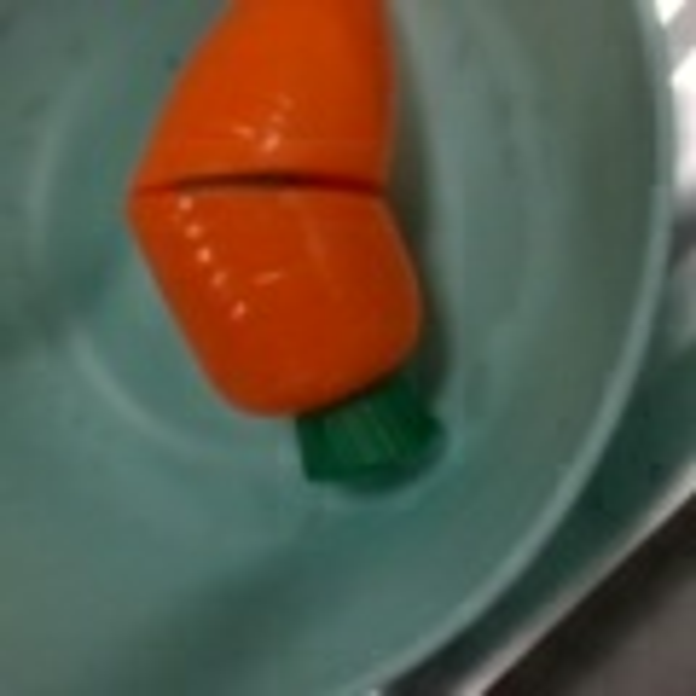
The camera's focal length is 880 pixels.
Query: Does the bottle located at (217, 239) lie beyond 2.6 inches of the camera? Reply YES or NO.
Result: not in view
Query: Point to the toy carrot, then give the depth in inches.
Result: (275, 234), 4.4 inches
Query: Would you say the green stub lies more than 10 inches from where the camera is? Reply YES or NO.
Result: NO
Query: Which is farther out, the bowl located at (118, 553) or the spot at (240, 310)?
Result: bowl located at (118, 553)
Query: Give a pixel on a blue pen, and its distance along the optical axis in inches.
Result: not in view
